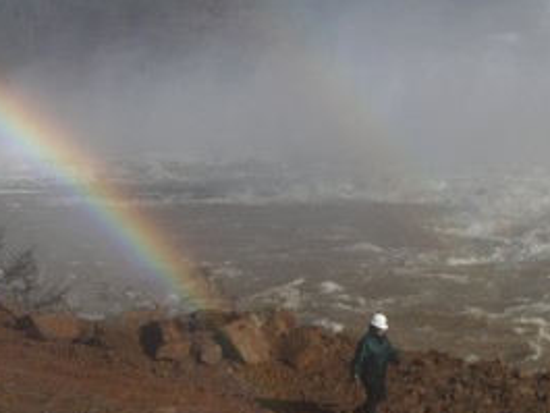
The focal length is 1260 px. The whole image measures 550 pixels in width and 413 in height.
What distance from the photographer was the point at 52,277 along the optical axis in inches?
852

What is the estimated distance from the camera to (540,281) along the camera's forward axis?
18.8 m

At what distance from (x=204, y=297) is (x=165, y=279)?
226cm

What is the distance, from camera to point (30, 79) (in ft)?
234

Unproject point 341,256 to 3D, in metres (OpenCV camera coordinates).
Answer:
(1.18, 0.88, 22.38)

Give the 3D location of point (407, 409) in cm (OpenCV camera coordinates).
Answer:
(108, 167, 1025)

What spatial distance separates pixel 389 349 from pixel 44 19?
69.8 meters

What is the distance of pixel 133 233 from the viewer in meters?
27.0

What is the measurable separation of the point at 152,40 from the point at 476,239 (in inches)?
1971

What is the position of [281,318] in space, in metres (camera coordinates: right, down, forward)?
(0.07, 1.11, 12.59)

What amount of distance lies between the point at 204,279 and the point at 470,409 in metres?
11.1

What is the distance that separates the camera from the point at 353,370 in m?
9.65

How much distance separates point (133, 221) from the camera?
28874 millimetres

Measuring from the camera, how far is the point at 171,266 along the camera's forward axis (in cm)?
2260

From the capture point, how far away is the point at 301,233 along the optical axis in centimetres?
2561

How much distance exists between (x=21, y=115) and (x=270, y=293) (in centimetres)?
4653

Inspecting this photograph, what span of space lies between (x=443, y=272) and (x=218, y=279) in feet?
12.1

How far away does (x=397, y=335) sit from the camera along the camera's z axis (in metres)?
15.8
